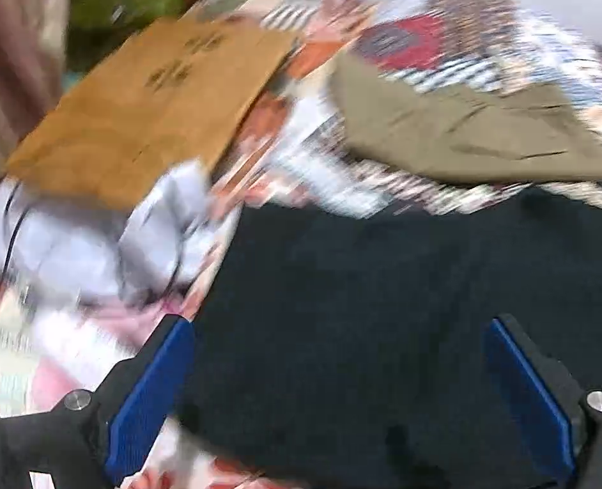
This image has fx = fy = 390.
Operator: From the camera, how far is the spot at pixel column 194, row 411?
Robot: Roughly 18.7 centimetres from the viewpoint.
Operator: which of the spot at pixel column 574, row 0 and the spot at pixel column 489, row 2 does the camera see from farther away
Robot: The spot at pixel column 574, row 0 is the farther one.
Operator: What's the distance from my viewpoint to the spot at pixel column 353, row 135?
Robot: The depth is 36.6 centimetres.
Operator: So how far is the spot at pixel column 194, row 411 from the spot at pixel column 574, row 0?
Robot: About 180.3 centimetres.
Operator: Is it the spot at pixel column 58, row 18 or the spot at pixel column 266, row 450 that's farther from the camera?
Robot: The spot at pixel column 58, row 18 lies farther out.
